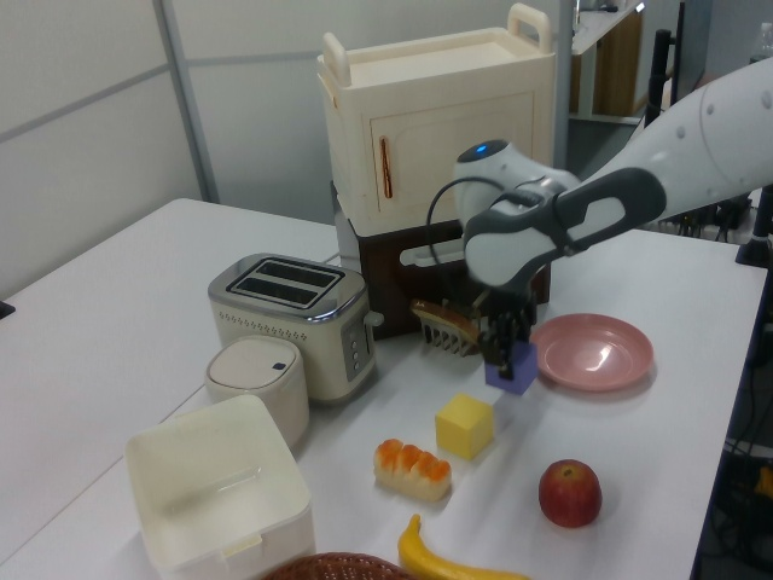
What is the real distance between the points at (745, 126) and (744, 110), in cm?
1.3
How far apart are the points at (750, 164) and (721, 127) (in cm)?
4.1
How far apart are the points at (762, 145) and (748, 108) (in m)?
0.034
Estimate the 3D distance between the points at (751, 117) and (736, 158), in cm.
3.8
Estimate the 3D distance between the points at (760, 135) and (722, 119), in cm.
3.6
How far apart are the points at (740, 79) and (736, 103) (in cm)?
2.5
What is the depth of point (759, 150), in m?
0.633
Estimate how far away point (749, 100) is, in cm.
62.8
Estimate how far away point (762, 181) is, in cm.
66.3
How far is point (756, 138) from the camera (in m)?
0.629
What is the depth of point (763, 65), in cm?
63.4
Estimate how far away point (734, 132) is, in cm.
63.9
